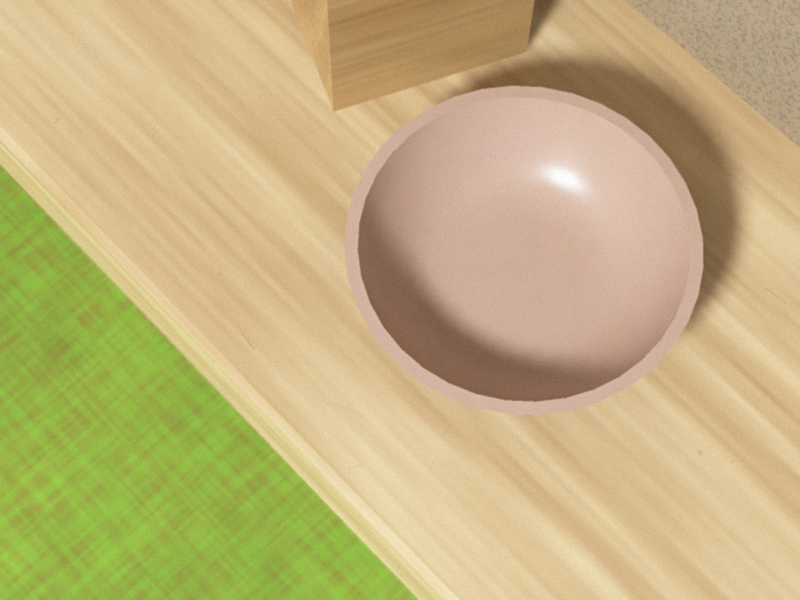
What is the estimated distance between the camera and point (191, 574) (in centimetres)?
104.4

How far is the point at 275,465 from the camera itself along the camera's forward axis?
3.510 ft

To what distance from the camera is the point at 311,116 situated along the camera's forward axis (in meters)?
0.424

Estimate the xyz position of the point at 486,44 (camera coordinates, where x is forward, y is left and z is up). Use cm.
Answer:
(42.1, -2.1, 6.3)

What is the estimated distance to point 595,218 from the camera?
409 millimetres

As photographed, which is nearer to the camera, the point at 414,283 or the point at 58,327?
the point at 414,283

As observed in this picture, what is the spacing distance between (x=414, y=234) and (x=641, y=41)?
8.1 centimetres

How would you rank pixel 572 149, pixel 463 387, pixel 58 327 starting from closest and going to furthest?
pixel 463 387 → pixel 572 149 → pixel 58 327

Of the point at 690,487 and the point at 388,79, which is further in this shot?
the point at 388,79

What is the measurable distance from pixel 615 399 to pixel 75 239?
14.4cm

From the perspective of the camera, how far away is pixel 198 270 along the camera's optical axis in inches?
16.08

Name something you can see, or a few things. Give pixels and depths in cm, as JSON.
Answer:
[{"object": "bowl", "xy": [523, 250], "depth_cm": 40.7}]

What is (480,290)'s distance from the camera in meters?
0.403

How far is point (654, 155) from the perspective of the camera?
1.295ft

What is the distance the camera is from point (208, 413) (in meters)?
1.082

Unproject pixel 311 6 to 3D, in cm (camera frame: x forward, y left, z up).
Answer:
(40.3, 2.1, 6.9)

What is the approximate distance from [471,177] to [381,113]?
0.102 ft

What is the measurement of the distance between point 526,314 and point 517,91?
2.05 inches
